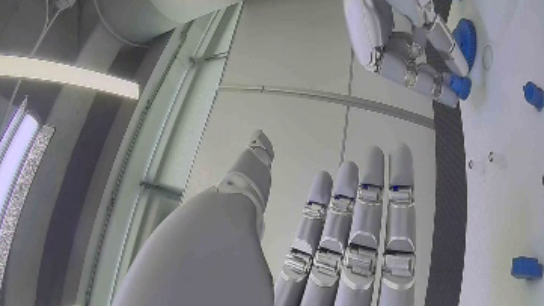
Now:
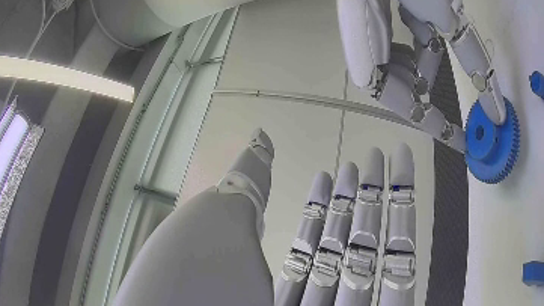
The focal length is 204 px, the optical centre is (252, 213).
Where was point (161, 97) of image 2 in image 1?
[166, 93]
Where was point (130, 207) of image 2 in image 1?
[136, 202]
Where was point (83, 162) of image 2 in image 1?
[89, 159]
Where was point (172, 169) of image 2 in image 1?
[177, 165]
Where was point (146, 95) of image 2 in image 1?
[151, 92]
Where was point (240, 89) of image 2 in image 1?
[244, 85]
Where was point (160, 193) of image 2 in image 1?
[166, 189]
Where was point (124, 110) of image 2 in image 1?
[128, 107]
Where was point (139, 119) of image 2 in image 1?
[143, 116]
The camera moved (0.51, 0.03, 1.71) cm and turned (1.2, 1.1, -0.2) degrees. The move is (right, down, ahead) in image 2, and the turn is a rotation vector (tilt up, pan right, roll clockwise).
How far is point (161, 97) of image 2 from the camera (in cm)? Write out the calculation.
Same point in image 1: (166, 93)
Lens distortion: too large to triangulate
Depth: about 192.8 cm
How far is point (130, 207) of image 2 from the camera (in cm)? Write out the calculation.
Same point in image 1: (136, 202)
Lens distortion: too large to triangulate
Depth: about 184.8 cm
